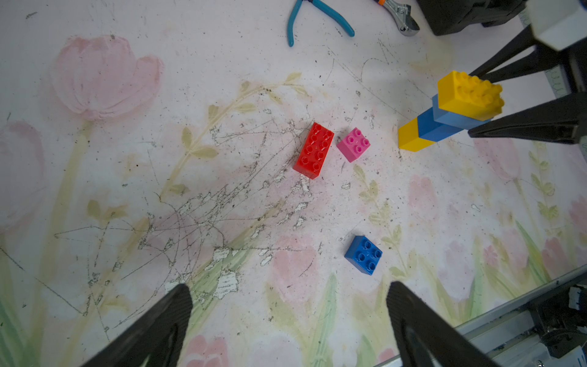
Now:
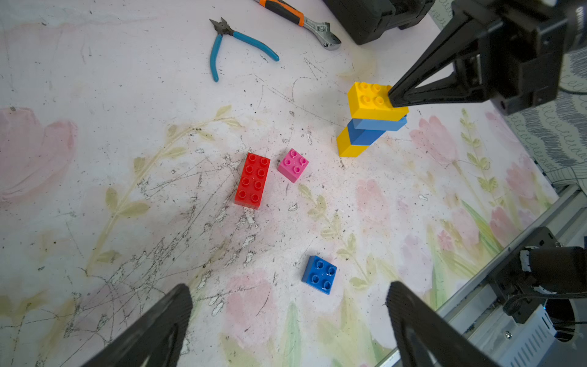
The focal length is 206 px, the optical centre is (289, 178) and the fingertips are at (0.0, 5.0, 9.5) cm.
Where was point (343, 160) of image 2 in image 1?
[401, 151]
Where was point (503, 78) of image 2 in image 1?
out of view
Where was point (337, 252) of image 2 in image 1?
[381, 238]
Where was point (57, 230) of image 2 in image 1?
[140, 154]
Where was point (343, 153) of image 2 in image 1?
[405, 145]
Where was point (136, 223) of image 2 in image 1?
[205, 165]
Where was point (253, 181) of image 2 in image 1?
[315, 151]
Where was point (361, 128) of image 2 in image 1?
[440, 121]
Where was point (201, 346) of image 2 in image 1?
[248, 289]
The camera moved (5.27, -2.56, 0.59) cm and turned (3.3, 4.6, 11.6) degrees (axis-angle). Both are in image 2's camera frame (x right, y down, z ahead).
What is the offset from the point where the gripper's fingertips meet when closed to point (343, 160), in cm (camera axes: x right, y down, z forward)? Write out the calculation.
In image 1: (401, 151)
Lens distortion: small
Without the rotation = (401, 151) rotated by (-3.3, -4.6, -11.6) degrees = (374, 144)
Shift in x = 374 − 343 = 31 px
Pixels from centre = 374 − 289 = 85 px
Depth = (focal length × move right − pixels from centre × move ahead) ÷ shift = (206 × 5.27 − 85 × 0.59) ÷ 31 = (1085.62 − 50.15) ÷ 31 = 1035.47 ÷ 31 = 33.4 cm
Right of the camera = (x − centre x) × depth ÷ focal length = (343 − 289) × 33.4 ÷ 206 = 8.8 cm
Down from the camera = (y − centre y) × depth ÷ focal length = (160 − 178) × 33.4 ÷ 206 = -2.9 cm
From the fingertips = (right, down, depth) − fingertips = (8.8, -2.9, 33.4) − (0.0, 5.0, 9.5) = (8.8, -7.9, 23.9) cm
Between the fingers? no
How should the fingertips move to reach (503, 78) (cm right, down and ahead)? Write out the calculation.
In image 1: out of view, so can't triangulate
Depth ≈ 17.1 cm
Right of the camera ≈ 17.9 cm
Down from the camera ≈ -7.8 cm
From the fingertips = (right, down, depth) − fingertips = (17.9, -7.8, 17.1) − (0.0, 5.0, 9.5) = (17.9, -12.8, 7.6) cm
Between the fingers? no
